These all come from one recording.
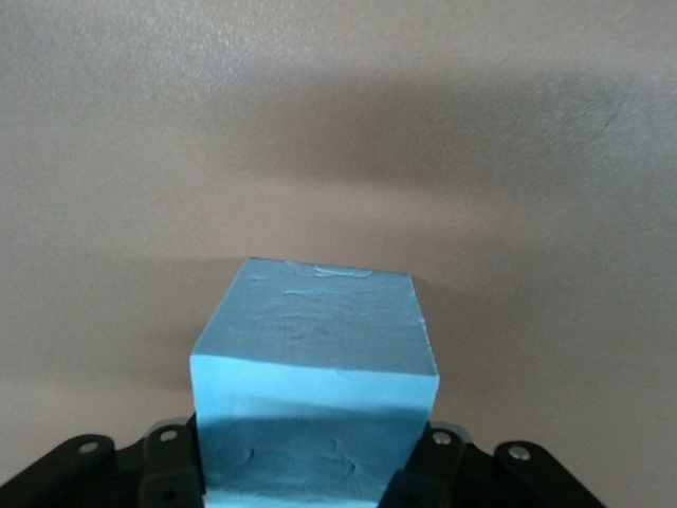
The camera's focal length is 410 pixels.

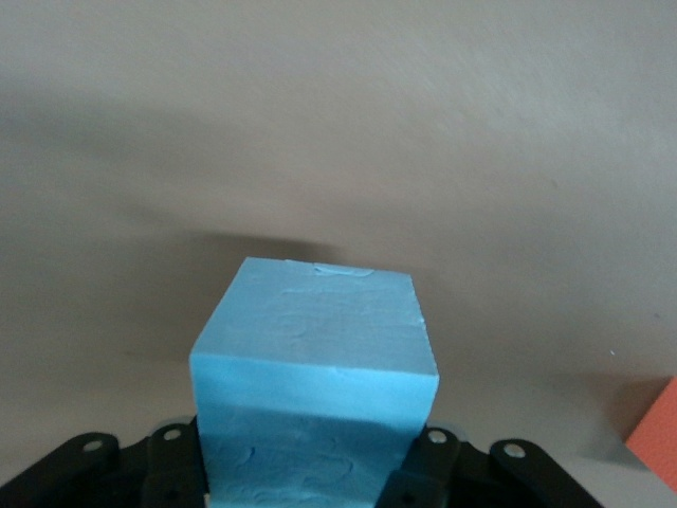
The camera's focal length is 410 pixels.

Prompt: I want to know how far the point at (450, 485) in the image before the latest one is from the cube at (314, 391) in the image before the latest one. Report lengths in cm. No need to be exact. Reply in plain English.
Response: About 4 cm, straight-line.

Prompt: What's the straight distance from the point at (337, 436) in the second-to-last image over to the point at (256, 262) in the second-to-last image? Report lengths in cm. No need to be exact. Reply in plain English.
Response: Approximately 7 cm.

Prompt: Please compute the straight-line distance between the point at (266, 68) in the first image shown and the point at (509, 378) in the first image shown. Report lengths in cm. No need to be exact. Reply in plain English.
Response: Roughly 15 cm.

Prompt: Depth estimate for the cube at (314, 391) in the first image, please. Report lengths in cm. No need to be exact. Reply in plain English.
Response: The cube at (314, 391) in the first image sits about 11 cm away.

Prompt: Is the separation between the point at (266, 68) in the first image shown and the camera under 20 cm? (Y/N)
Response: Y

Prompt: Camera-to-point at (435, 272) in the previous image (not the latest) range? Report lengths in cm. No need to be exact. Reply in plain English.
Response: That's 15 cm.

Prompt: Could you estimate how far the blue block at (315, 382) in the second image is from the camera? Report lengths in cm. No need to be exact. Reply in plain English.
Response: I'd say 10 cm.

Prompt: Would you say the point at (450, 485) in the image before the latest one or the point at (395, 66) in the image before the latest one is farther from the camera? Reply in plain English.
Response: the point at (395, 66) in the image before the latest one

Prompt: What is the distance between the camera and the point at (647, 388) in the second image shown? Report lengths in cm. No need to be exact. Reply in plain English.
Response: Looks like 26 cm.

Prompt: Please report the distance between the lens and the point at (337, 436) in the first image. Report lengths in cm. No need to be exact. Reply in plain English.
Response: Roughly 11 cm.

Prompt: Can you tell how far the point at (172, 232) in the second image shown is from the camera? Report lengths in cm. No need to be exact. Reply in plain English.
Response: I'd say 18 cm.

